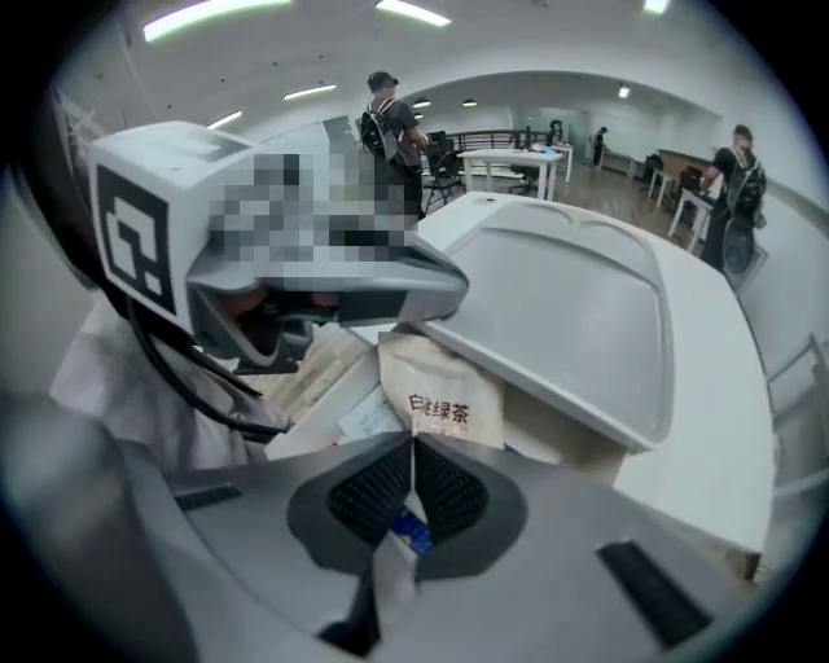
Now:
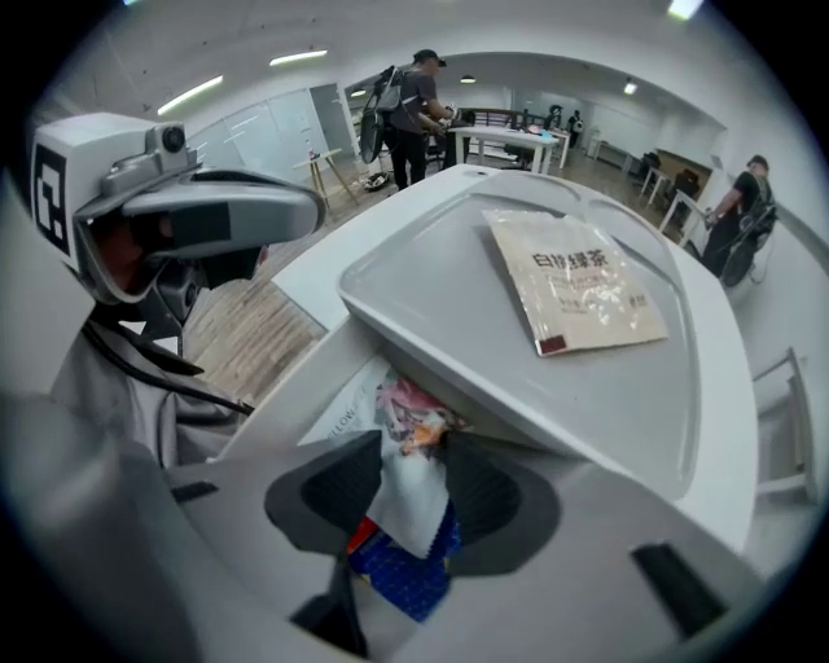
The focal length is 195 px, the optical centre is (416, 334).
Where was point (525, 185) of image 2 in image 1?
[525, 215]
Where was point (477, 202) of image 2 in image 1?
[487, 236]
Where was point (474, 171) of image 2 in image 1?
[483, 198]
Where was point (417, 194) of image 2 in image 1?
[433, 226]
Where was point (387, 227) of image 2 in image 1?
hidden
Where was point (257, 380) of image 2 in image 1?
[281, 402]
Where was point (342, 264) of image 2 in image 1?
hidden
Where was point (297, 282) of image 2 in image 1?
hidden
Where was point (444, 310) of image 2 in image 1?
[469, 324]
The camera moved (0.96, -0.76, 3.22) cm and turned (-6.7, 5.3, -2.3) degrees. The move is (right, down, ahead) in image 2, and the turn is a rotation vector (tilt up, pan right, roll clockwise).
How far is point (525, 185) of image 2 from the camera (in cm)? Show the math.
Match in image 1: (525, 215)
Lens distortion: too large to triangulate
Estimated depth ≈ 15.0 cm
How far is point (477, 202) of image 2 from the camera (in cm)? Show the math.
Match in image 1: (487, 236)
Lens distortion: too large to triangulate
Estimated depth ≈ 13.6 cm
